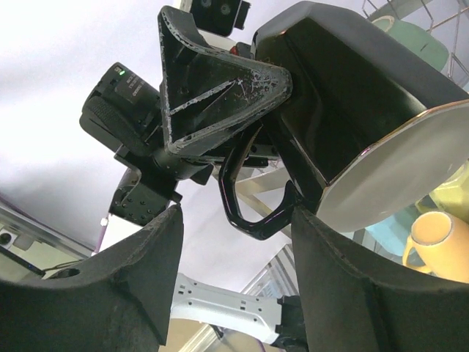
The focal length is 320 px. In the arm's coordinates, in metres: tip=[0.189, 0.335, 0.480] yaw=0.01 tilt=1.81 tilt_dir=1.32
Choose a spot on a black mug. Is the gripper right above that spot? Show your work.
Black mug: pixel (376, 128)
Where the gripper would land: (262, 231)
Error right in the image ≈ 0.069 m
Error up in the image ≈ -0.014 m, after correcting for the viewing angle (in raw pixels, the point is above the landing spot)
Image right, in the arm's axes = (cos(yaw), sin(yaw)) = (cos(0.01), sin(0.01)) = (1.000, 0.010)
Image up, in the arm's axes = (-sin(yaw), cos(yaw)) = (-0.010, 1.000)
Move = error right × image right + error up × image up = 0.069 × (1.000, 0.010) + (-0.014) × (-0.010, 1.000) = (0.069, -0.013) m
Goal = tip + move = (0.189, 0.335) + (0.069, -0.013) = (0.258, 0.322) m
Length of the move = √(0.069² + (-0.013)²) = 0.070 m
Lined up (within 0.02 m)? 0.070 ≥ 0.02, so no
